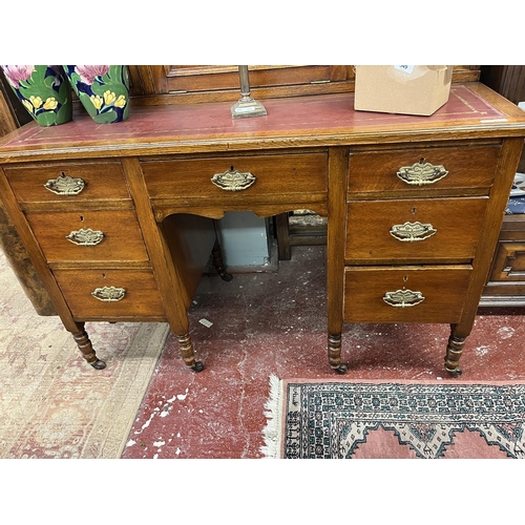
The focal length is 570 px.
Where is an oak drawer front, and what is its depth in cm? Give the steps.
Pixel: (236, 174)
Edges: (146, 181), (327, 172)
Apparent size = sqrt((327 - 146)^2 + (181 - 172)^2) = 181 px
True size ≈ 49.8 cm
Distance from the camera = focal length * true size / apparent size = 570 * 49.8 / 181 = 156.8 cm
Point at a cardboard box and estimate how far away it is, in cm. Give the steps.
Pixel: (402, 88)
Edges: (355, 90), (449, 86)
Apparent size = sqrt((449 - 355)^2 + (90 - 86)^2) = 94 px
True size ≈ 25.2 cm
Distance from the camera = focal length * true size / apparent size = 570 * 25.2 / 94 = 152.8 cm
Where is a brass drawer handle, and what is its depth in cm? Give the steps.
Pixel: (421, 173)
Edges: (397, 174), (447, 172)
Apparent size = sqrt((447 - 397)^2 + (174 - 172)^2) = 50 px
True size ≈ 13.4 cm
Distance from the camera = focal length * true size / apparent size = 570 * 13.4 / 50 = 152.8 cm
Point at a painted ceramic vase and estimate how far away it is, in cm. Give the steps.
Pixel: (102, 90)
Edges: (65, 65), (127, 116)
Apparent size = sqrt((127 - 65)^2 + (116 - 65)^2) = 80 px
True size ≈ 23.2 cm
Distance from the camera = focal length * true size / apparent size = 570 * 23.2 / 80 = 165.3 cm
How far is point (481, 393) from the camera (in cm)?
183.4
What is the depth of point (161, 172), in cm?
157.9
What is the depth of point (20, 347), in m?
2.220
